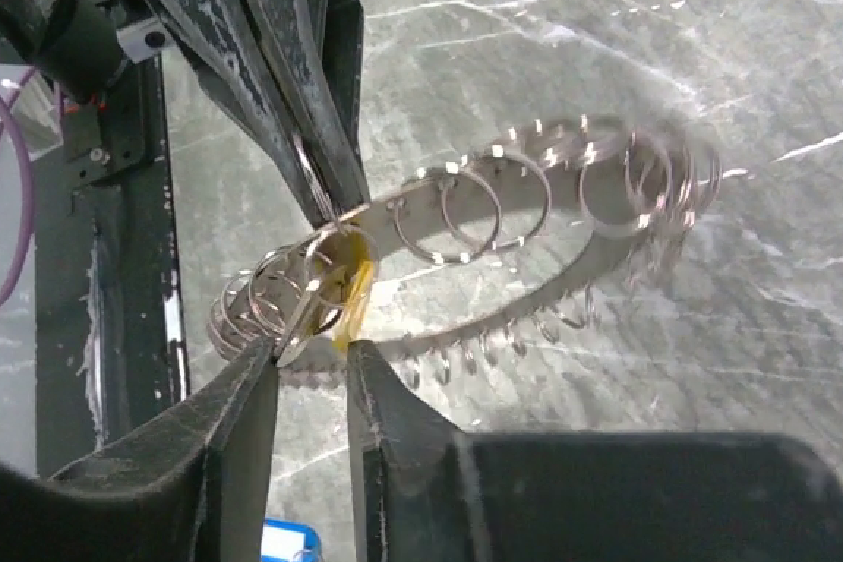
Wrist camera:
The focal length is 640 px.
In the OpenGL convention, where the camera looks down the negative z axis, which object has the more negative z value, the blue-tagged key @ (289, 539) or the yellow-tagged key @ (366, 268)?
the blue-tagged key
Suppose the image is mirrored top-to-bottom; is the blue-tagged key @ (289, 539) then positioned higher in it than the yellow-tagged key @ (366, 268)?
yes
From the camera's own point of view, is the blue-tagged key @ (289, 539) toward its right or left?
left
